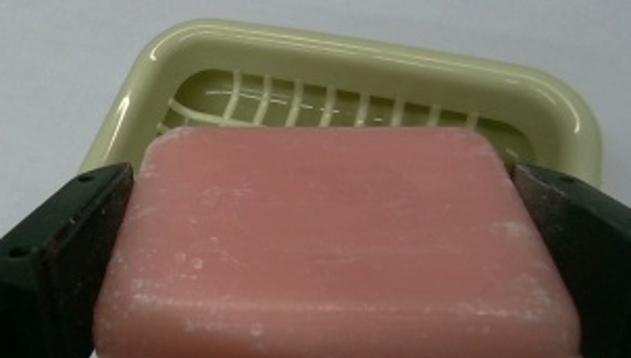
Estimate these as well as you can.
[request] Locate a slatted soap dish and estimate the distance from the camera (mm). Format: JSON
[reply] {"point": [559, 113], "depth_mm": 112}
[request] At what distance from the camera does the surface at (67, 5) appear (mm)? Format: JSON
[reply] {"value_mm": 184}
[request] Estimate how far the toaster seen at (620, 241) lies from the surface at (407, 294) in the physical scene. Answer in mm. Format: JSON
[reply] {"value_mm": null}
